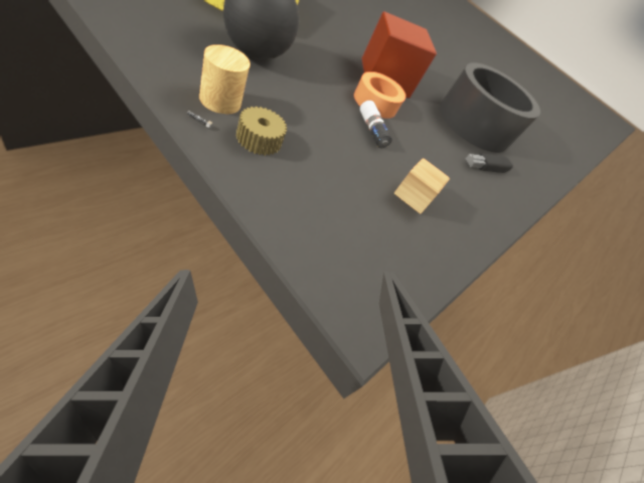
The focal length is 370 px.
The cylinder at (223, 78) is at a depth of 26.2 cm.
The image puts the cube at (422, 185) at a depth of 28.3 cm.
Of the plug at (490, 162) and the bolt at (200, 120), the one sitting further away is the plug.
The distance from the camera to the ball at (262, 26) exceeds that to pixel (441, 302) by 5.3 cm.
